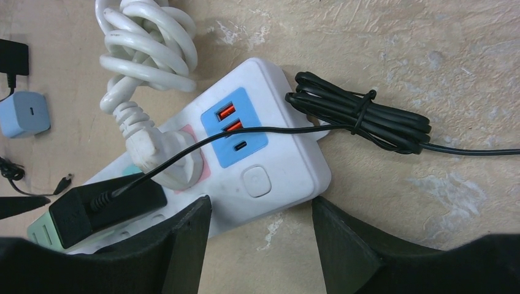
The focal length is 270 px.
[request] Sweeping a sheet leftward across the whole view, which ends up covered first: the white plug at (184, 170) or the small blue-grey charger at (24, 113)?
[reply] the white plug
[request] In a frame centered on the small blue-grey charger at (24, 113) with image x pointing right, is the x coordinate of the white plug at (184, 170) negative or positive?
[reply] positive
